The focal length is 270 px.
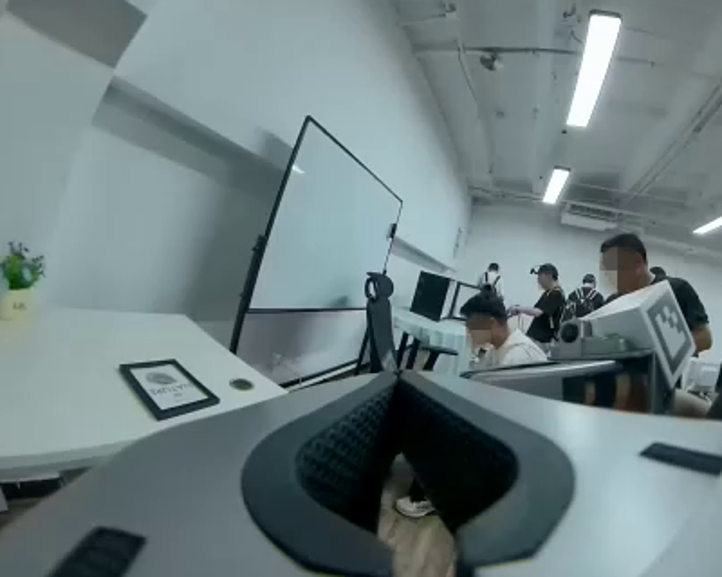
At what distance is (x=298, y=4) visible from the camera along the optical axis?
901mm

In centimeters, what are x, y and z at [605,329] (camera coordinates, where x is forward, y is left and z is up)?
(17.1, -19.3, -4.1)

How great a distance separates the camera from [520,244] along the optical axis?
4.631 metres

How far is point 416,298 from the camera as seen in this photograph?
9.724 feet

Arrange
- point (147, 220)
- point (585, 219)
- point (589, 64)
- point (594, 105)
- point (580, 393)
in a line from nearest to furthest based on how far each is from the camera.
1. point (580, 393)
2. point (147, 220)
3. point (589, 64)
4. point (594, 105)
5. point (585, 219)

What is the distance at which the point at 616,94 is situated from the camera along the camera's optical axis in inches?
60.38

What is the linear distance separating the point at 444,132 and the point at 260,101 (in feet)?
8.742

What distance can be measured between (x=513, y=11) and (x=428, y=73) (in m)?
1.042

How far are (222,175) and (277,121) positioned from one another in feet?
1.183

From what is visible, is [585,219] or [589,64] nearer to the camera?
[589,64]

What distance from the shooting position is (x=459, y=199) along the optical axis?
411.7 cm

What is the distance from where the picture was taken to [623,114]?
67.37 inches

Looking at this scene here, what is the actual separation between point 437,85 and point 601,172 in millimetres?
2840

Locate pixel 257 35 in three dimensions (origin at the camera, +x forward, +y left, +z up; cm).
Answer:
(84.2, 48.7, 105.9)

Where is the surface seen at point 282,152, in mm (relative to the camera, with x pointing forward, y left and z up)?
(1207, 397, 650)

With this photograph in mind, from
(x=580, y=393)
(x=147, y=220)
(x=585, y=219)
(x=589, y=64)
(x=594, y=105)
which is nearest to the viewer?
(x=580, y=393)

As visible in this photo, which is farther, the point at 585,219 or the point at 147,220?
the point at 585,219

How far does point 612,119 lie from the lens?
1863 millimetres

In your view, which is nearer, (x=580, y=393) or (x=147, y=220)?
(x=580, y=393)

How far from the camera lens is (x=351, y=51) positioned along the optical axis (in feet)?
4.282

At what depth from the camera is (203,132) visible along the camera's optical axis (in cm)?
95.8

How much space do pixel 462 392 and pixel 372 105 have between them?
6.732 ft

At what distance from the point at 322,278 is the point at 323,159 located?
648mm
